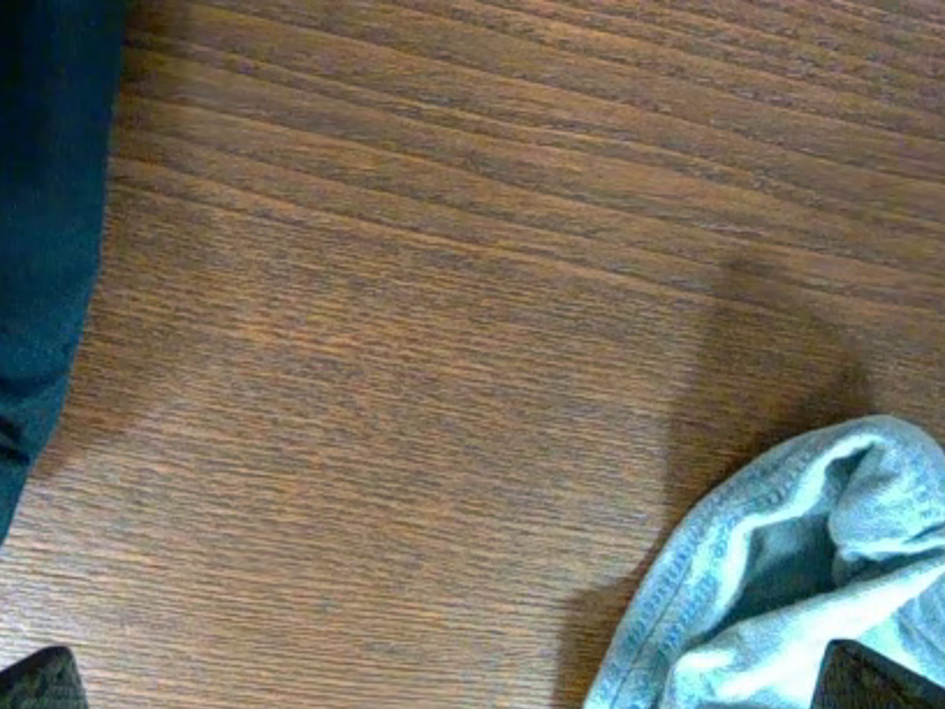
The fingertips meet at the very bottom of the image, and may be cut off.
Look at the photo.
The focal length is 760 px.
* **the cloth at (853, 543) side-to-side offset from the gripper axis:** right by 7.8 cm
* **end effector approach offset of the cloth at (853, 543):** 5.0 cm
